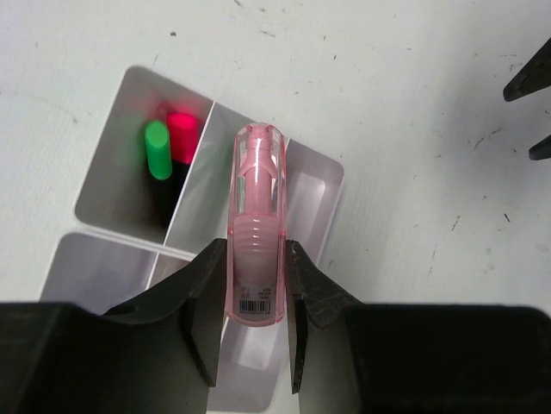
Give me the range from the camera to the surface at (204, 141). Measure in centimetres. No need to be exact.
Maybe 21 cm.
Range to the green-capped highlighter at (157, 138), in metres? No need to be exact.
I'd say 0.22 m.
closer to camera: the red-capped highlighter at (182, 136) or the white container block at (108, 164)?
The white container block is closer to the camera.
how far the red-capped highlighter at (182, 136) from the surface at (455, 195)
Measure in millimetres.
Roughly 255 mm.
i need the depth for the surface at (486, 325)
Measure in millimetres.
The camera is 32 mm from the surface at (486, 325).
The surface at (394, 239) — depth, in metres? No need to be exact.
It's 0.32 m away.
